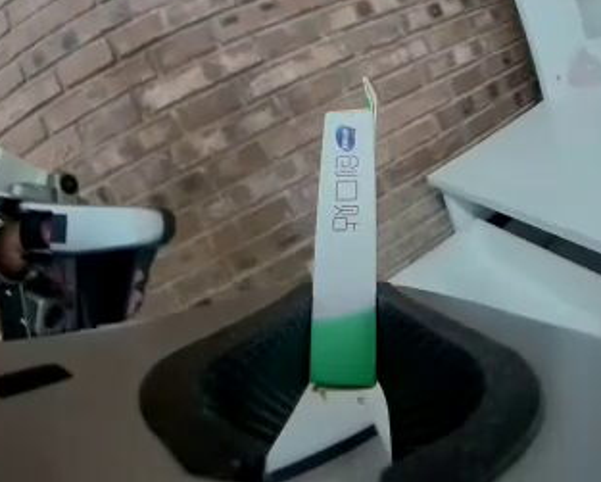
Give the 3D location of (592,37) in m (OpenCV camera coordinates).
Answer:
(0.728, -0.444, 0.379)

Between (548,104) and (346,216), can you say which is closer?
(346,216)

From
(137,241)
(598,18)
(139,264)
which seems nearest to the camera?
(137,241)

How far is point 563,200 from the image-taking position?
25.8cm

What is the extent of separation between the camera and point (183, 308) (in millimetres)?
627

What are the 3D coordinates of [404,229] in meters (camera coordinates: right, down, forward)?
(0.235, -0.019, 0.649)

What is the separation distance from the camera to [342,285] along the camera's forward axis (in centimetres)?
11.0

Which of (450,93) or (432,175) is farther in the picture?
(450,93)

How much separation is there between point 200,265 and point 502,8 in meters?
0.940

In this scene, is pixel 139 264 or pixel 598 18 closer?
pixel 139 264

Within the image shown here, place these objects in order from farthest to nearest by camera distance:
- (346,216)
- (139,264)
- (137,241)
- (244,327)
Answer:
(139,264) → (137,241) → (346,216) → (244,327)

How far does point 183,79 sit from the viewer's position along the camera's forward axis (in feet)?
1.454

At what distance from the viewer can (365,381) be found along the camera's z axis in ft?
0.343

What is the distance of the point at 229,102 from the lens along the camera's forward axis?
473 millimetres

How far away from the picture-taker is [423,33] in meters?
0.467

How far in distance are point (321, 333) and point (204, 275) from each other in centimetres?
53.2

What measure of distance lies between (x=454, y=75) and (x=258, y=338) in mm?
678

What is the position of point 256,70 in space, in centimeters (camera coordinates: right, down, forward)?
(-8.8, -29.6, 45.7)

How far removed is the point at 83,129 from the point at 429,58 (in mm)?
706

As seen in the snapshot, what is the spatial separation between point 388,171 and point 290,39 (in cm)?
33.6

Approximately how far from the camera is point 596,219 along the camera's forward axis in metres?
0.213

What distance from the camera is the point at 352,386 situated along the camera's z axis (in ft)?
0.345

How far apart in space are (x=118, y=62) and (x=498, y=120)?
852 mm
